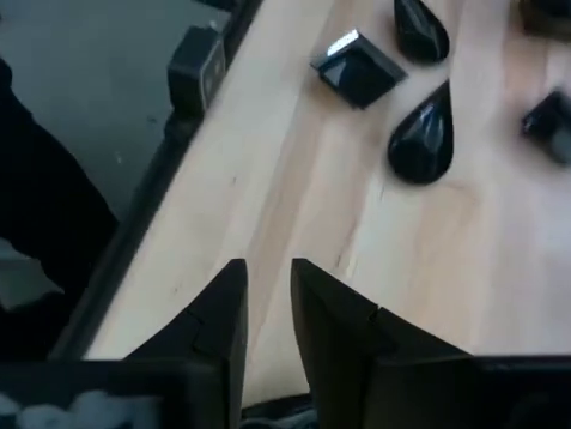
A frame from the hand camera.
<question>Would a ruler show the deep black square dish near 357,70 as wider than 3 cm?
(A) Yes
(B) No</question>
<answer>A</answer>
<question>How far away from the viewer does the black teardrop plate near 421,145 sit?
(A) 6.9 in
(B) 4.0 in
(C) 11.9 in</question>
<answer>C</answer>
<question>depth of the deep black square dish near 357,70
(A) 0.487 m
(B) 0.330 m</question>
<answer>B</answer>
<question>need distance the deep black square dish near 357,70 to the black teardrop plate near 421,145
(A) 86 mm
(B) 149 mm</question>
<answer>A</answer>
